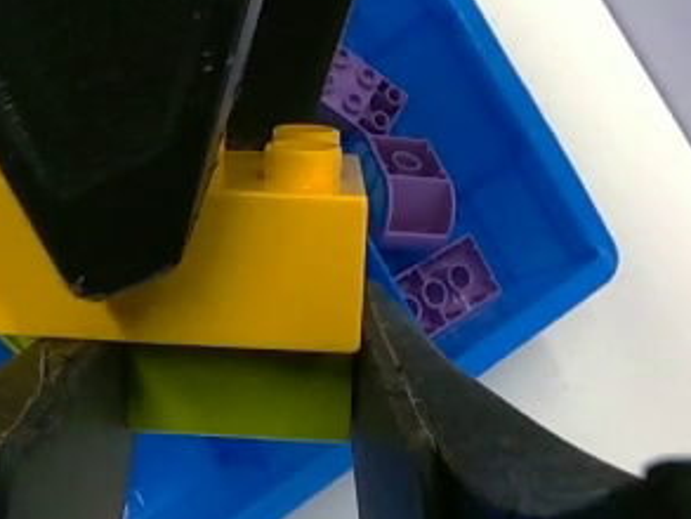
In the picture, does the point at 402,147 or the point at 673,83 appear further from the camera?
the point at 673,83

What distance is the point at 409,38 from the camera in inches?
16.91

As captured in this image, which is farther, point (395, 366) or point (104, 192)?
point (395, 366)

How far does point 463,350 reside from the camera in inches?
14.57

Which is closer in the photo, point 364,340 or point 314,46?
point 364,340

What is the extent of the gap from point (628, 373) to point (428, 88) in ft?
0.616

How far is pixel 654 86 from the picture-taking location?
552 mm

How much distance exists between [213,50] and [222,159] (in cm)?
4.1

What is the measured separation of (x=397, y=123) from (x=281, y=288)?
0.360 m

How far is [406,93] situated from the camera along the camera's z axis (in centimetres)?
45.1

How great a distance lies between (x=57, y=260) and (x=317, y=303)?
0.111 ft

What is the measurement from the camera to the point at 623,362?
19.70 inches

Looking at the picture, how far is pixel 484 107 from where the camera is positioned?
1.351 feet

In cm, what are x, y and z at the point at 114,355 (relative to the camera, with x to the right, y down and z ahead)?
(-3.1, 1.3, 12.4)

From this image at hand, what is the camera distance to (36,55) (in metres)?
0.077

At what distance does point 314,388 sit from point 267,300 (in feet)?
0.080

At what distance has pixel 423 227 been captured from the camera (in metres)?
0.407

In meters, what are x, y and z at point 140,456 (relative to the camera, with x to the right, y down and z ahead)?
(-0.085, 0.081, 0.384)

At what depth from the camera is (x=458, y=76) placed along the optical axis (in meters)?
0.414

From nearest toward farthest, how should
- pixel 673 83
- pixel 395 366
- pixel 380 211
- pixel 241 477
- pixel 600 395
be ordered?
pixel 395 366
pixel 241 477
pixel 380 211
pixel 600 395
pixel 673 83

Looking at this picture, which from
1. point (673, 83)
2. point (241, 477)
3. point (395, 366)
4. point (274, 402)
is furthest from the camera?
point (673, 83)

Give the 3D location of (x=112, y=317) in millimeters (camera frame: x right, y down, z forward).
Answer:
(-28, 7, 112)
